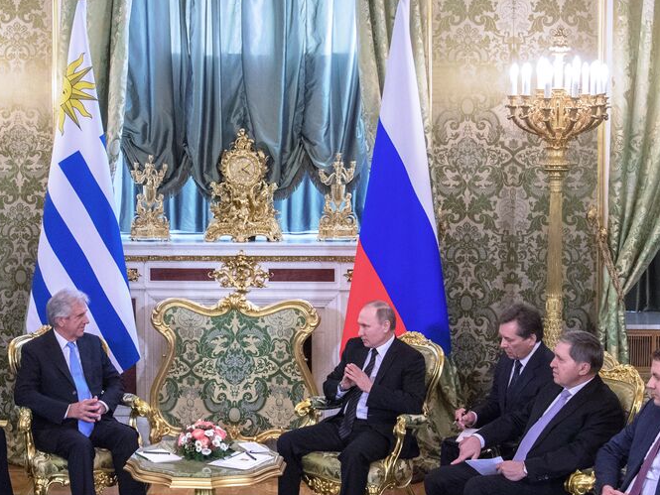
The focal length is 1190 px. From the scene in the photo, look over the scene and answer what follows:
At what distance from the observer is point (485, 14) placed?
7.68 metres

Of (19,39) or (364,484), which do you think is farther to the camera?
(19,39)

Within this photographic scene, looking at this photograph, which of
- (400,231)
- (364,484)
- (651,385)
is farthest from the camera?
(400,231)

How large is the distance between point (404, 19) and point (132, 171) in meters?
2.13

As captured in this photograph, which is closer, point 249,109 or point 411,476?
point 411,476

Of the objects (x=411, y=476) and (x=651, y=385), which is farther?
(x=411, y=476)

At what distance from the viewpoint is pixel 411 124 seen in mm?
7085

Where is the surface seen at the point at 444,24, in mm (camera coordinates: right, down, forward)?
(720, -1422, 7678)

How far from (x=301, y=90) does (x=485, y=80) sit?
121cm

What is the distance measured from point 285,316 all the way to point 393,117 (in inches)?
53.7

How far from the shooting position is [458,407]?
7643mm

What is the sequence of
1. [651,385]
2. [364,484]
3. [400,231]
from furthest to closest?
[400,231]
[364,484]
[651,385]

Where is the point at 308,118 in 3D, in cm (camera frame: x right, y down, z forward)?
(-15, -86, 800)

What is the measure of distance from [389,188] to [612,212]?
1.56 metres

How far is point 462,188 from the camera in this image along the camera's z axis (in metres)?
7.78

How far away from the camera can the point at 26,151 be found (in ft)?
25.4

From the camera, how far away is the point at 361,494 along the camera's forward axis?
226 inches

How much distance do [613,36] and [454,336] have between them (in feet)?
7.00

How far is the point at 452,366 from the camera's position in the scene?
295 inches

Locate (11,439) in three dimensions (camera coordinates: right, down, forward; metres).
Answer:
(-2.05, 1.24, 7.52)

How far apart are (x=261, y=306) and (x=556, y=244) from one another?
5.81 feet

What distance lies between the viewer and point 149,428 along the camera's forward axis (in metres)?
7.01

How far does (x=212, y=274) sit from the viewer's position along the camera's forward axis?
292 inches
